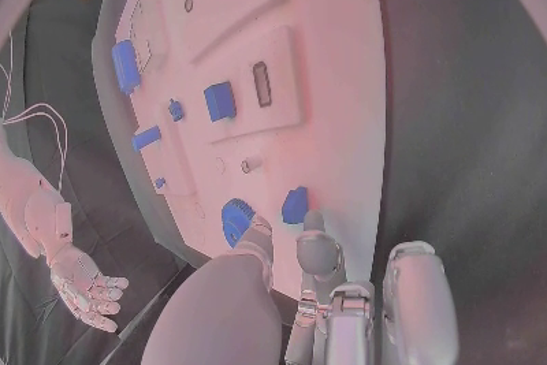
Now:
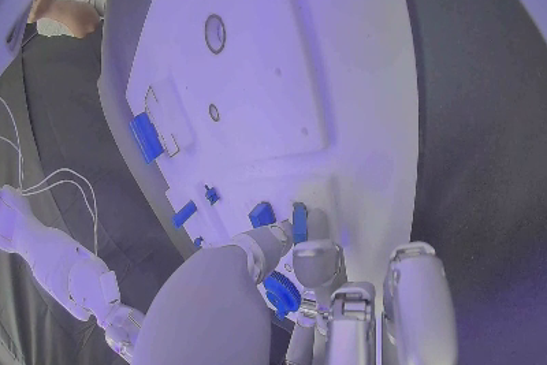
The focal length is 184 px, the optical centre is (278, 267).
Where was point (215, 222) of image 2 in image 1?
[177, 148]
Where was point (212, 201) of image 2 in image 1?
[175, 118]
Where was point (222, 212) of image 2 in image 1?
[184, 134]
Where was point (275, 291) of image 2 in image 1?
[232, 220]
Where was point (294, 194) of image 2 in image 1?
[254, 58]
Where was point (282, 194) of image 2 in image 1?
[242, 66]
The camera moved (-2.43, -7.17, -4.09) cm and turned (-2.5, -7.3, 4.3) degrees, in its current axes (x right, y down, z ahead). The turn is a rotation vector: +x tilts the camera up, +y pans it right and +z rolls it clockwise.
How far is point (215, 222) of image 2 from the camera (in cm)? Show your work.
Same point in image 1: (177, 148)
Lens distortion: too large to triangulate
Depth ≈ 25.1 cm
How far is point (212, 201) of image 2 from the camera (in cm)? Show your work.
Same point in image 1: (175, 118)
Lens distortion: too large to triangulate
Depth ≈ 21.3 cm
